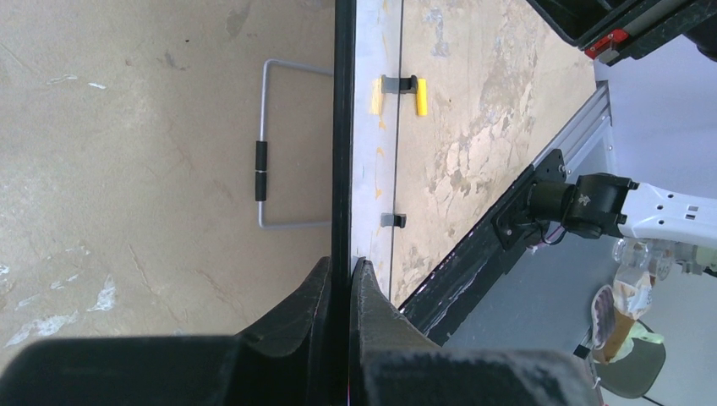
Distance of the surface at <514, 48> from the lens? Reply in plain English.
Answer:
Depth: 52.0 cm.
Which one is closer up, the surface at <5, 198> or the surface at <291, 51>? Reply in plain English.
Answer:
The surface at <5, 198> is in front.
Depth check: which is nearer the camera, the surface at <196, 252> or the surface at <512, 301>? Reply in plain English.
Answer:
The surface at <196, 252> is the nearer one.
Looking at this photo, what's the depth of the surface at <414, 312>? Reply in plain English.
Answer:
It's 49.4 cm away.
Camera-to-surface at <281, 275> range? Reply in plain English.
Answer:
It's roughly 36.9 cm from the lens.
